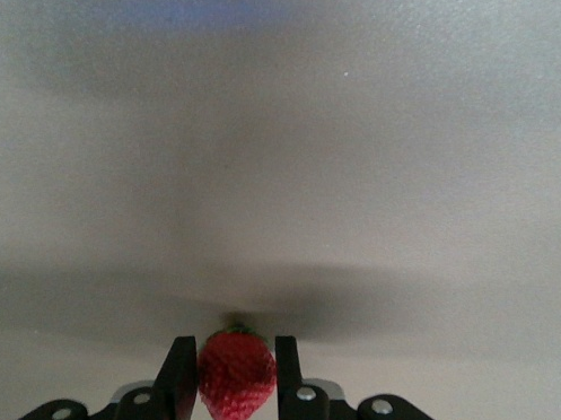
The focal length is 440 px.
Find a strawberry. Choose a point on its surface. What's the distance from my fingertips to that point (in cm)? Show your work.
Where the fingertips would meet: at (237, 361), depth ≈ 16.4 cm
Strawberry: at (235, 376), depth ≈ 14.9 cm
Ahead = object depth - fingertip depth = 14.9 - 16.4 = -1.5 cm
Right of the fingertips ≈ 0.0 cm
Down from the fingertips ≈ 0.0 cm
Straight-line distance = √(ahead² + right² + down²) = √((-1.5)² + 0.0² + 0.0²) = 1.5 cm
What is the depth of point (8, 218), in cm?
15.5
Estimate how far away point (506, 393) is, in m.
0.180
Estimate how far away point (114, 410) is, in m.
0.121
